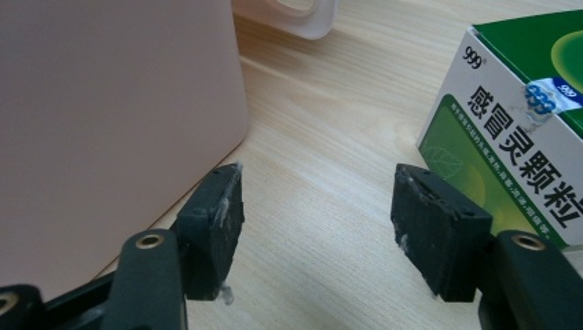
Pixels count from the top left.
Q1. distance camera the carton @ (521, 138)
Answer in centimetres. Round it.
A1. I'd estimate 11 centimetres.

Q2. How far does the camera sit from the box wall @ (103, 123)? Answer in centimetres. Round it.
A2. Looks like 11 centimetres.

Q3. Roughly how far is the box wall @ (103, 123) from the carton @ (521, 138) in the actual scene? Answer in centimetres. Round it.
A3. Roughly 15 centimetres in a straight line.

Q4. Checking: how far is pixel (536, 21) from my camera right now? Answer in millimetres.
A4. About 123 millimetres.

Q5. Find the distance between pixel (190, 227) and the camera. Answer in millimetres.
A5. I'd say 68 millimetres.

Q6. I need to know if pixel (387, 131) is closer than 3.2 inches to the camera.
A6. no

